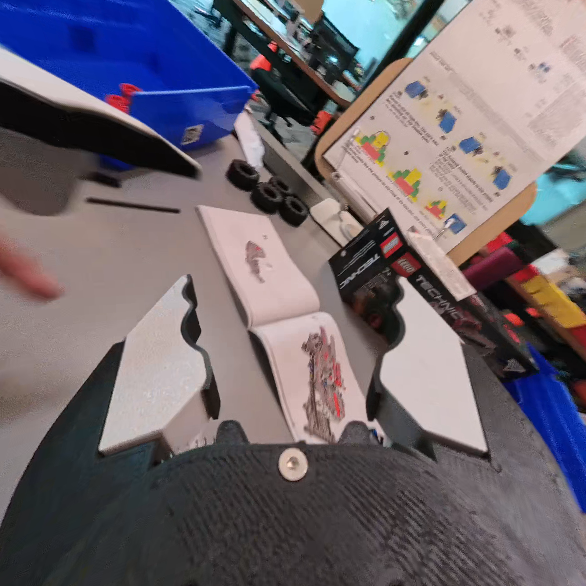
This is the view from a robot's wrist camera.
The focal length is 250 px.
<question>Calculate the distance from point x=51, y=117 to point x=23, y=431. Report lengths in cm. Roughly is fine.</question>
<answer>About 18 centimeters.</answer>
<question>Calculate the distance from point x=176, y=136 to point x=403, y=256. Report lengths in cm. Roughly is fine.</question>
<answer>About 36 centimeters.</answer>
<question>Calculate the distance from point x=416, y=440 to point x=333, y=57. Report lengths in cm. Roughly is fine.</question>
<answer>About 265 centimeters.</answer>
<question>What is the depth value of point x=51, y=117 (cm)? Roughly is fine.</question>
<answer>About 8 centimeters.</answer>
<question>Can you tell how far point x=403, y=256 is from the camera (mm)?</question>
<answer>About 347 millimeters.</answer>
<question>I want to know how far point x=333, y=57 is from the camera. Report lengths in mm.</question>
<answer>About 1918 millimeters.</answer>
